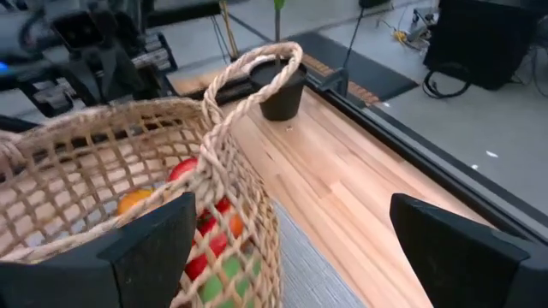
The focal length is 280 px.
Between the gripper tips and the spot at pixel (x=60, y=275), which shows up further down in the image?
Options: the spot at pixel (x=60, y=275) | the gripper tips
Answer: the spot at pixel (x=60, y=275)
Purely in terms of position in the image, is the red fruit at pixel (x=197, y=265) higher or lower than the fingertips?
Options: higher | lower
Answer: lower
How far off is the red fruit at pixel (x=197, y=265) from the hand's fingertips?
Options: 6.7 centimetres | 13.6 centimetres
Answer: 13.6 centimetres
